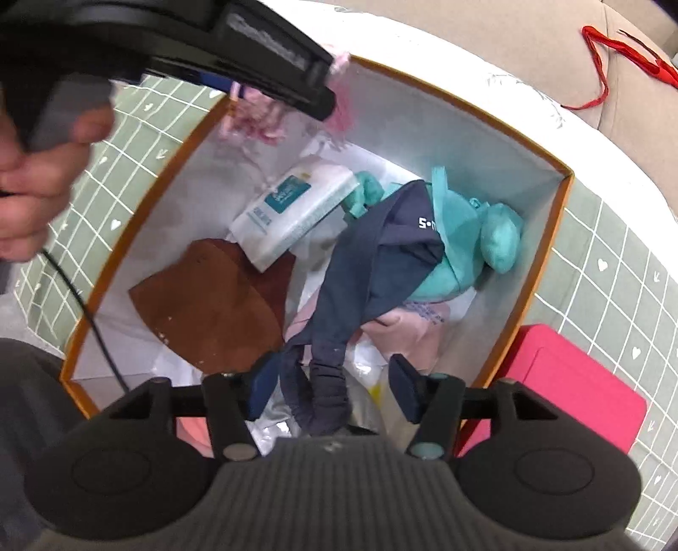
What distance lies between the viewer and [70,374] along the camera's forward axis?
160 millimetres

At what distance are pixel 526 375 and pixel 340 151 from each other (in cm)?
24.3

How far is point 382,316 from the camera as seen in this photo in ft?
0.733

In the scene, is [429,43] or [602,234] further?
[429,43]

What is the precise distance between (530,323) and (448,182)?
14.3cm

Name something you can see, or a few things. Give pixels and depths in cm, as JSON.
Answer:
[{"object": "teal plush", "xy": [466, 237], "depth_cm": 21.5}]

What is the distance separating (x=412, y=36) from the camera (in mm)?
304

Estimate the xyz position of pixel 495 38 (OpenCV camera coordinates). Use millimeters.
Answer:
(226, -346, 299)

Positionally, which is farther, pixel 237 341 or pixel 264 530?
pixel 237 341

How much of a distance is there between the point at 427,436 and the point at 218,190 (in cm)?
21.3

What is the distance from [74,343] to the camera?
15.9 centimetres

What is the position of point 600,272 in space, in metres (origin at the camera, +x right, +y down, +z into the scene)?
(0.270, -0.013, 0.237)

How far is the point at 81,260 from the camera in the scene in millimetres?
306

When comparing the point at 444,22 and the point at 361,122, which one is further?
the point at 444,22

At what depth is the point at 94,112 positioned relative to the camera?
0.241ft

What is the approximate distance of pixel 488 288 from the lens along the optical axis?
22.2 cm

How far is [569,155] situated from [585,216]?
0.241 ft

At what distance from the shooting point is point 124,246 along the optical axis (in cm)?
16.5
